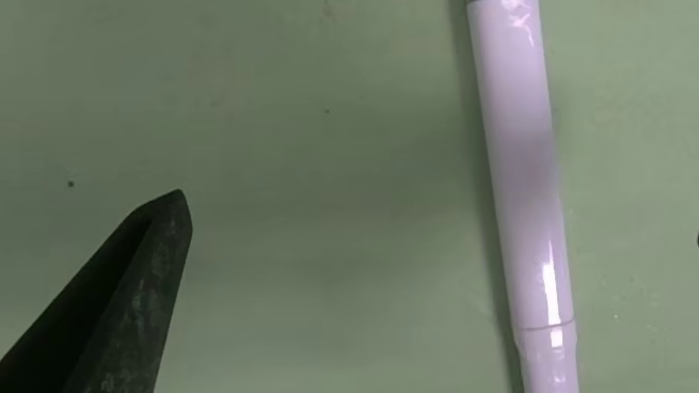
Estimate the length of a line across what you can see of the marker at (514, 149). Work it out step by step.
Actual size ~ 1.7 cm
Edge pixels: (488, 153), (555, 145)
Apparent size = sqrt((555 - 488)**2 + (153 - 145)**2) = 67 px
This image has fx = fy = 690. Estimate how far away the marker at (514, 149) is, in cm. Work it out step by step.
Distance = focal length * actual size / apparent size = 690 * 1.7 / 67 = 17.5 cm
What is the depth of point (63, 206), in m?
0.178
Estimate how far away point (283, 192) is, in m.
0.179
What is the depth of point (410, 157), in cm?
17.7
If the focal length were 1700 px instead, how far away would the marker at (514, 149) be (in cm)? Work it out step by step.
Distance = focal length * actual size / apparent size = 1700 * 1.7 / 67 = 43.1 cm
